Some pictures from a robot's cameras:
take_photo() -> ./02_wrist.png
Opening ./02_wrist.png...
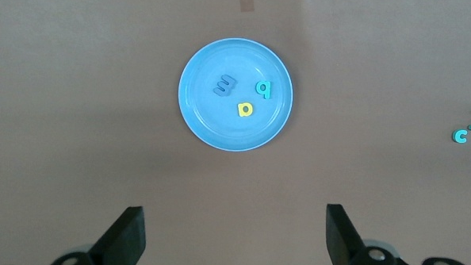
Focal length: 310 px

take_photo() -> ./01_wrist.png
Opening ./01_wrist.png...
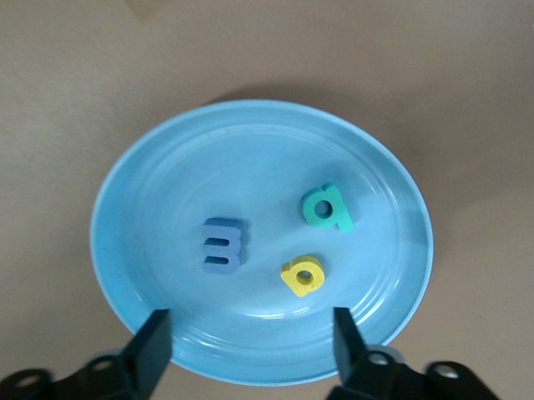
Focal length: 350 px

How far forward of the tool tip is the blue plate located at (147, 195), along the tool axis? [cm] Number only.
4.0
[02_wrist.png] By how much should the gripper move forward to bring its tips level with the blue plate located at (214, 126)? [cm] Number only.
38.9
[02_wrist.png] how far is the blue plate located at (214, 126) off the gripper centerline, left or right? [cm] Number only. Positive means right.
-6.6
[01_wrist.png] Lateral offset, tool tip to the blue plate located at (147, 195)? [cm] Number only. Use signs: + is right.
-6.3
